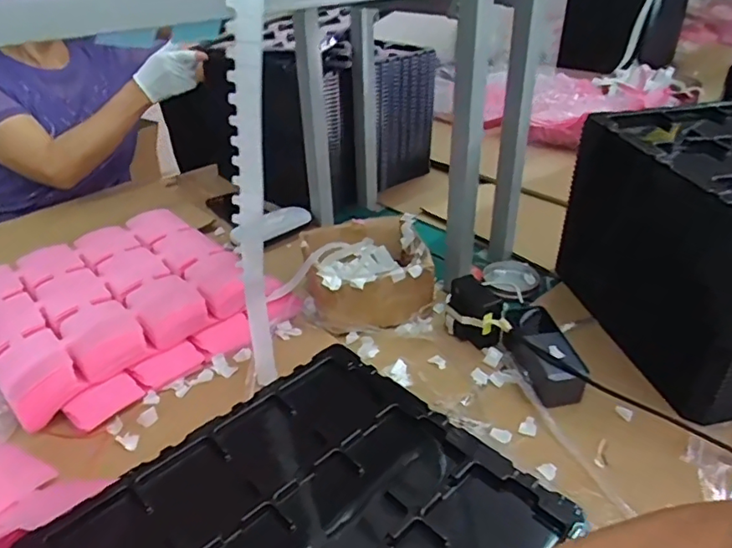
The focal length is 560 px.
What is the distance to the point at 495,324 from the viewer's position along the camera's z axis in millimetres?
719

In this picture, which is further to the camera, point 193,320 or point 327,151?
point 327,151

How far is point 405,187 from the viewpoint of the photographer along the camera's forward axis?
1231 mm

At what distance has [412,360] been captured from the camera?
729 mm

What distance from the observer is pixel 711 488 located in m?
0.55

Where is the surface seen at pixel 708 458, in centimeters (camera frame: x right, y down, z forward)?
(36.9, 19.8, 60.1)

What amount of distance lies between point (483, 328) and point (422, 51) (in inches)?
27.26

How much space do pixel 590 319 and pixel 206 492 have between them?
1.846ft

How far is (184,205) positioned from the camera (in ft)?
3.76

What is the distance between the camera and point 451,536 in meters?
0.48

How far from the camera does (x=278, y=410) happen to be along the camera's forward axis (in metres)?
0.60

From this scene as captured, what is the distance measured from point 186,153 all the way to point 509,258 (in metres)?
1.26

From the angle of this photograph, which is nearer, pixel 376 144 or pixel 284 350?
pixel 284 350

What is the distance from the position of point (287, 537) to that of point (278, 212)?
66.6cm

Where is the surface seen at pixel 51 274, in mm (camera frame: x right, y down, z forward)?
(-442, 0, 789)

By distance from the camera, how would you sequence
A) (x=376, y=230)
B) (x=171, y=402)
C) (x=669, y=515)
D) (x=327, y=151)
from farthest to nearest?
(x=327, y=151) → (x=376, y=230) → (x=171, y=402) → (x=669, y=515)

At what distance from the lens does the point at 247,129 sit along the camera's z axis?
52.2 cm

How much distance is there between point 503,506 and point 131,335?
457 mm

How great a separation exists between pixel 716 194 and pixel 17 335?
0.80m

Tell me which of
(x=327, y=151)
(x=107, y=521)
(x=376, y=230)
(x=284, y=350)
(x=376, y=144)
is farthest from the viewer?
(x=376, y=144)

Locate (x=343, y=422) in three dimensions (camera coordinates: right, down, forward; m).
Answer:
(-0.024, 0.155, 0.587)

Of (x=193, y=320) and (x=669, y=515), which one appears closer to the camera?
(x=669, y=515)

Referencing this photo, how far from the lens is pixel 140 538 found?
0.48 metres
